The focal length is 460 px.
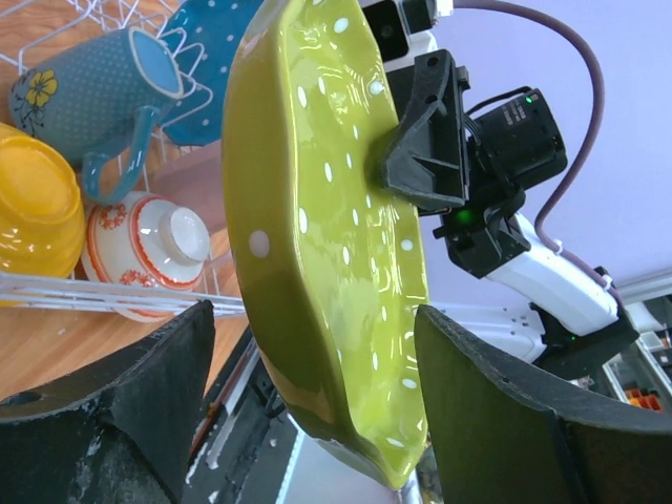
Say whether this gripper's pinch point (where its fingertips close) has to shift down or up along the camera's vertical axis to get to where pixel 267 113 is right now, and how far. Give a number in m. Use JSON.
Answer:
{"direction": "up", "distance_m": 0.052}

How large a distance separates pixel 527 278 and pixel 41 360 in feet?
1.40

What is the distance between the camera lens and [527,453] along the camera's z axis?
6.9 centimetres

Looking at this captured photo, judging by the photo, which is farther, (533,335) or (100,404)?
(533,335)

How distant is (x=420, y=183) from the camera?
25.7 centimetres

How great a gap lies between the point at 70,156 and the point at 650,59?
2.491 ft

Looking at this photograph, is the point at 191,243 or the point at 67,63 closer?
the point at 67,63

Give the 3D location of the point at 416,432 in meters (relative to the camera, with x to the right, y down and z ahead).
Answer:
(0.034, 0.076, 0.191)

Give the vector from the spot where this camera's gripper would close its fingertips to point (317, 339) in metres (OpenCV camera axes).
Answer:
(0.003, 0.003, -0.036)

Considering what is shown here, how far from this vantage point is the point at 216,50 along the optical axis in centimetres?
49.1

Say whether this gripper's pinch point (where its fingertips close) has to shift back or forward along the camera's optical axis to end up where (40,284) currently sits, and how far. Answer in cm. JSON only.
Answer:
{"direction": "forward", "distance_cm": 5.1}

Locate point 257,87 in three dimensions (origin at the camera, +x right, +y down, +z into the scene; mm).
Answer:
(-19, -40, 111)

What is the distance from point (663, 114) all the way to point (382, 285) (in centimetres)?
69.5

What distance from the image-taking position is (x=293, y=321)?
4.44 inches

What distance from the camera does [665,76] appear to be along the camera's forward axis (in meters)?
0.67

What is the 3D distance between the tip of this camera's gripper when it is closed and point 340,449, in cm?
4.4

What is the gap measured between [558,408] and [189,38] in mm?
546

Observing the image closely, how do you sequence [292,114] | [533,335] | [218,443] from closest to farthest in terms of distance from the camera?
1. [292,114]
2. [218,443]
3. [533,335]

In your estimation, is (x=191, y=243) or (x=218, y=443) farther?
(x=218, y=443)

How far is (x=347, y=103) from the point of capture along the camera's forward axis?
21.1 cm

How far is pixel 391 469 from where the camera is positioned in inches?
5.65

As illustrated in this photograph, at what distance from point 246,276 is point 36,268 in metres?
0.21

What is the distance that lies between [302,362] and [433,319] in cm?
3.7

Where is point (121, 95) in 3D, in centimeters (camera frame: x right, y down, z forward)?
(-14.6, -10.7, 30.1)

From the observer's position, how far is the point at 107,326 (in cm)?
36.1

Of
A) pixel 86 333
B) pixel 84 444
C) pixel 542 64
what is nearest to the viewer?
pixel 84 444

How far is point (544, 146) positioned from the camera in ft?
1.11
